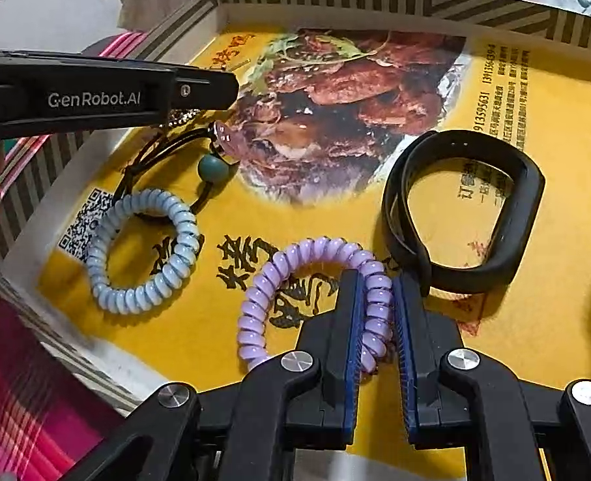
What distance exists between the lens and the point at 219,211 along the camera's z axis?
16.4cm

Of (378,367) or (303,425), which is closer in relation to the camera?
(303,425)

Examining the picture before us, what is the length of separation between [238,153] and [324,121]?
0.138 ft

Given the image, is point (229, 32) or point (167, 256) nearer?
point (167, 256)

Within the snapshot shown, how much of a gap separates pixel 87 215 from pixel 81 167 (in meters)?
0.029

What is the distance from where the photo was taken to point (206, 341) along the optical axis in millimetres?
137

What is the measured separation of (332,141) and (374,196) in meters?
0.035

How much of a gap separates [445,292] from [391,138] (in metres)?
0.073

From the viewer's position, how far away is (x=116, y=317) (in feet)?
0.493

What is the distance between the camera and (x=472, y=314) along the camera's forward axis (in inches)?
4.74

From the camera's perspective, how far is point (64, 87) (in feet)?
0.301

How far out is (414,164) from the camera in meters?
0.141

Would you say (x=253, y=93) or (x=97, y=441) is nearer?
(x=97, y=441)

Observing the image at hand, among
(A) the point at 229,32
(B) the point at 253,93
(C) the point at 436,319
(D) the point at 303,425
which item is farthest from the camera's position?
(A) the point at 229,32

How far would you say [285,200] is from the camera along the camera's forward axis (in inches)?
6.27

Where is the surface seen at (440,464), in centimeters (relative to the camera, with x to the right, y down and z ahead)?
(3.9, 6.8, 10.1)

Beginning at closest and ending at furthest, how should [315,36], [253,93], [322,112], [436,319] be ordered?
[436,319], [322,112], [253,93], [315,36]

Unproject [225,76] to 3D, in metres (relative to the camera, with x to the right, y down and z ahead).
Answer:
(-0.036, -0.076, 0.177)

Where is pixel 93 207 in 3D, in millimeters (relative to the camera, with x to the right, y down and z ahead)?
(-104, -13, 186)

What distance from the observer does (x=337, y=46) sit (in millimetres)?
212

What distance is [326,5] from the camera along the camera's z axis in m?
0.215

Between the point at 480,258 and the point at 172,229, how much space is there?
0.400ft

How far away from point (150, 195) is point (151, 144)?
4.7 cm
